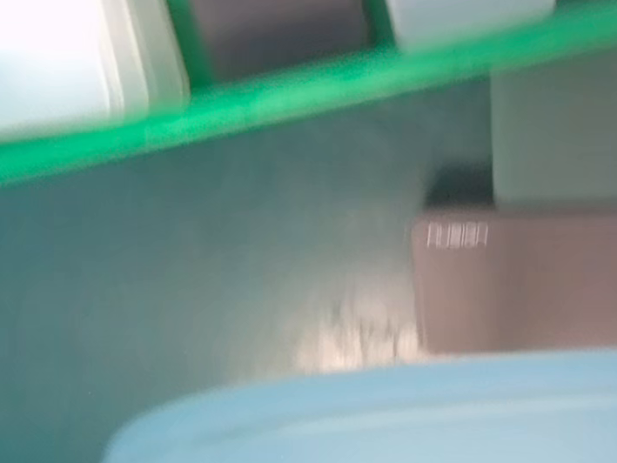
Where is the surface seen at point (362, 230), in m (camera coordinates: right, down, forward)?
(0.029, -0.001, 0.296)

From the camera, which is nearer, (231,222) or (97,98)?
(97,98)

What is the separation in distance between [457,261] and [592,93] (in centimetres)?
8.9

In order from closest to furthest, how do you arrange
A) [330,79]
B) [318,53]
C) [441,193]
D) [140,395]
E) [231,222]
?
[330,79], [318,53], [441,193], [231,222], [140,395]

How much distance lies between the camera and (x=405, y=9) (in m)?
0.240

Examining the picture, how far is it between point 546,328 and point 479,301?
33mm

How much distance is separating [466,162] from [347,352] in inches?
4.42

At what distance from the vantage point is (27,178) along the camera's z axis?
0.350 meters

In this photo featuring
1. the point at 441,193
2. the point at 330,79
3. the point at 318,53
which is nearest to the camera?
the point at 330,79

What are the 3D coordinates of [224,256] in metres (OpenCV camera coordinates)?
(-0.038, 0.013, 0.323)

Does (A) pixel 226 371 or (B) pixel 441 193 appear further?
(A) pixel 226 371

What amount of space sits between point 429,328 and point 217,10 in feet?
0.509

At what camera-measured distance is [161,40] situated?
0.270m

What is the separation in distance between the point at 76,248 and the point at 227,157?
0.318ft

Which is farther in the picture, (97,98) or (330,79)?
(97,98)

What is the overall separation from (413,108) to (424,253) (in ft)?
0.212

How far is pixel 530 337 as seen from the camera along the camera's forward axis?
253mm

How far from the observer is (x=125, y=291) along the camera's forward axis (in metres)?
0.345

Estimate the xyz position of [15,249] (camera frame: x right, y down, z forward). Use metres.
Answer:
(-0.145, 0.011, 0.361)

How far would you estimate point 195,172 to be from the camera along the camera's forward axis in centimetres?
31.9

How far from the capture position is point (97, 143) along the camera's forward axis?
10.58 inches

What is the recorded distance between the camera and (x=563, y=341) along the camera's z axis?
0.248 meters

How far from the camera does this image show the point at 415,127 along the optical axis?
27.8 cm
